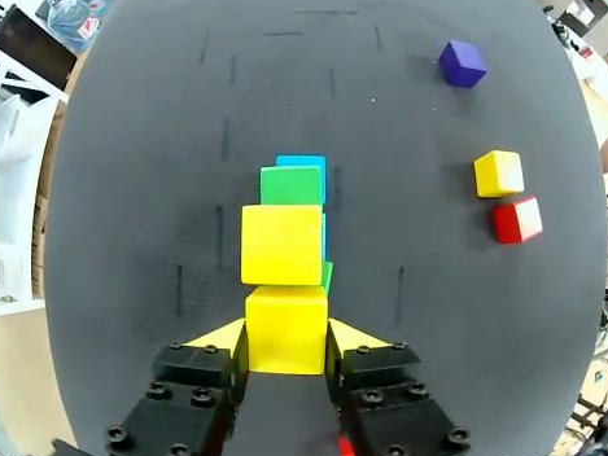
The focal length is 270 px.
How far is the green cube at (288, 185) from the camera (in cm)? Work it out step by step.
Actual span ~ 3.0 cm
Endpoints: (261, 185), (320, 185)
Apparent span = 320 - 261 = 59 px
Distance = focal length * actual span / apparent span = 270 * 3.0 / 59 = 13.7 cm
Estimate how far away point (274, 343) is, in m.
0.098
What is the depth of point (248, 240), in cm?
10.5
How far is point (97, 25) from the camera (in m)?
1.082
